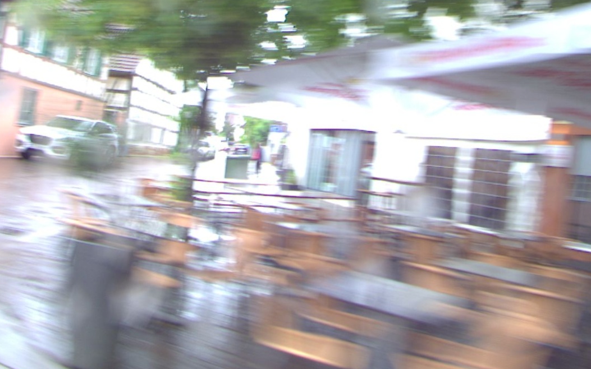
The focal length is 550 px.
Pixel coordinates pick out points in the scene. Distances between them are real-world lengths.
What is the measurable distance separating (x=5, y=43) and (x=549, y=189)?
16.0 metres

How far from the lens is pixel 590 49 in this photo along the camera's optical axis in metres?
3.23

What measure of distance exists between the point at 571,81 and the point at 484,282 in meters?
7.36

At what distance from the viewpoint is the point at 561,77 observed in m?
5.58

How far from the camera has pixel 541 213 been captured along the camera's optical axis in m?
10.8

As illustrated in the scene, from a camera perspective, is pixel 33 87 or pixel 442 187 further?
pixel 33 87

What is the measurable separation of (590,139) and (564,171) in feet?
2.32

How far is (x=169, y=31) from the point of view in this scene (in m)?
5.69

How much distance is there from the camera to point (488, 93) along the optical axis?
18.3 ft

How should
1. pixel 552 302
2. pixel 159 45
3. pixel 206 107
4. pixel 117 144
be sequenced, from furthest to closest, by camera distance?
1. pixel 552 302
2. pixel 206 107
3. pixel 159 45
4. pixel 117 144

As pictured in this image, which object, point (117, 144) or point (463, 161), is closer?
point (117, 144)

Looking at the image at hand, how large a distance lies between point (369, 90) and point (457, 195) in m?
7.49

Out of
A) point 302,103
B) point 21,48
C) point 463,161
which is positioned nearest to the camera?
point 302,103

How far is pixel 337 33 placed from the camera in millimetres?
8171

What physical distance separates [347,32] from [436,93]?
295 cm

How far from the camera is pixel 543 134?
11337mm

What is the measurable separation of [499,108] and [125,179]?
3967 millimetres

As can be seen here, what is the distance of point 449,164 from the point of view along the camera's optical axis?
1557 cm

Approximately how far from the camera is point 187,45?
5431mm

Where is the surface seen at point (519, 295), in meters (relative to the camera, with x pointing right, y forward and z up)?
(4.48, 11.53, -2.14)

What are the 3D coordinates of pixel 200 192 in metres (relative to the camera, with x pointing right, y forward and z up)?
(-1.36, 7.78, -0.10)

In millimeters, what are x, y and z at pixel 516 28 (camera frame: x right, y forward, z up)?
(1765, 4480, 1209)

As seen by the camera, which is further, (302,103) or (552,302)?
(552,302)
